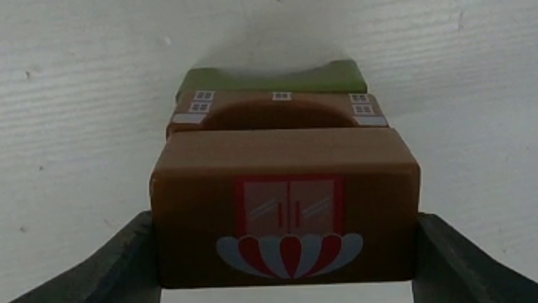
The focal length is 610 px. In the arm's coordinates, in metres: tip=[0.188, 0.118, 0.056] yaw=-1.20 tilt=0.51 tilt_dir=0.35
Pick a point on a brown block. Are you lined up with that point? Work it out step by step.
Brown block: at (254, 208)
Spot straight below the gripper: (294, 214)
Gap right in the picture ≈ -0.009 m
Gap up in the picture ≈ 0.010 m
Picture right, in the arm's axes = (cos(yaw), sin(yaw)) = (cos(-1.20), sin(-1.20)) = (0.362, -0.932)
Picture up, in the arm's axes = (-sin(yaw), cos(yaw)) = (0.932, 0.362)
Move = gap right × picture right + gap up × picture up = -0.009 × (0.362, -0.932) + 0.010 × (0.932, 0.362) = (0.006, 0.012) m
Target = tip + move = (0.188, 0.118) + (0.006, 0.012) = (0.194, 0.130) m
Length of the move = √(0.006² + 0.012²) = 0.013 m
Lined up (within 0.02 m)? 0.013 < 0.02, so yes
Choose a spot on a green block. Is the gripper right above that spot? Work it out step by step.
Green block: at (340, 77)
Spot straight below the gripper: (294, 214)
Gap right in the picture ≈ 0.015 m
Gap up in the picture ≈ 0.017 m
Picture right, in the arm's axes = (cos(yaw), sin(yaw)) = (cos(-1.20), sin(-1.20)) = (0.362, -0.932)
Picture up, in the arm's axes = (-sin(yaw), cos(yaw)) = (0.932, 0.362)
Move = gap right × picture right + gap up × picture up = 0.015 × (0.362, -0.932) + 0.017 × (0.932, 0.362) = (0.021, -0.008) m
Target = tip + move = (0.188, 0.118) + (0.021, -0.008) = (0.209, 0.110) m
Length of the move = √(0.021² + (-0.008)²) = 0.022 m
Lined up (within 0.02 m)? 0.022 ≥ 0.02, so no
